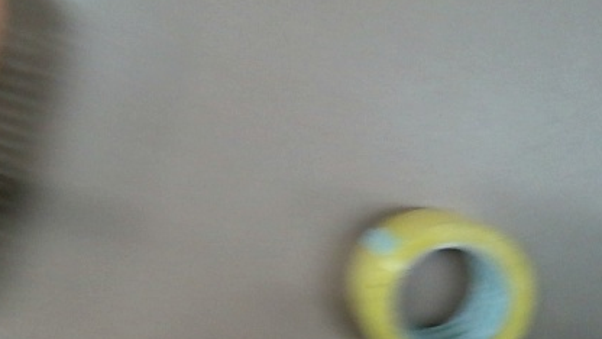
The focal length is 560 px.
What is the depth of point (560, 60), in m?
0.392
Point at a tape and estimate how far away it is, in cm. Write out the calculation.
Location: (492, 319)
Edges: (351, 261), (526, 331)
Apparent size = sqrt((526 - 351)^2 + (331 - 261)^2) = 188 px
Physical size ≈ 12.7 cm
Depth = focal length * physical size / apparent size = 560 * 12.7 / 188 = 37.8 cm
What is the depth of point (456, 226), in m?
0.362
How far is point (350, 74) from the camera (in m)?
0.391
